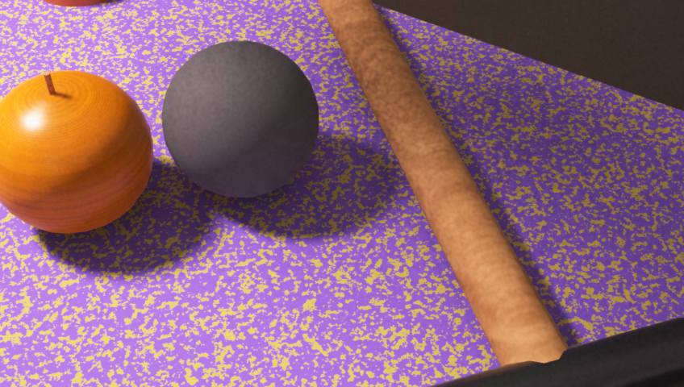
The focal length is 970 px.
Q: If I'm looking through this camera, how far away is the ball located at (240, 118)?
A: 383 millimetres
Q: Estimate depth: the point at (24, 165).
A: 373 millimetres
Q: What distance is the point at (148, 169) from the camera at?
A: 402 millimetres
